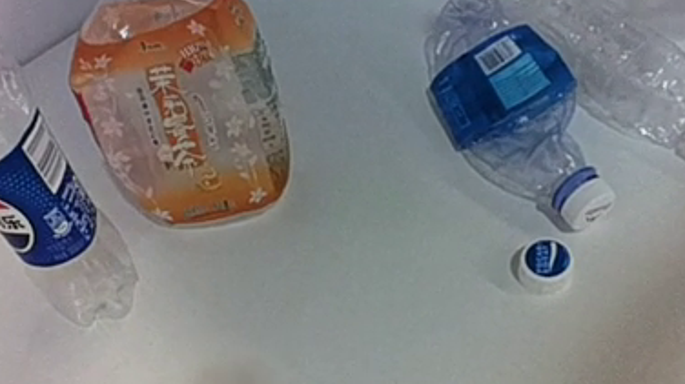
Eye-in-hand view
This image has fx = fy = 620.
grip width for the white cap at (541, 266): 3.3 cm
depth to the orange bottle: 32.9 cm
the white cap at (541, 266) depth value: 31.7 cm
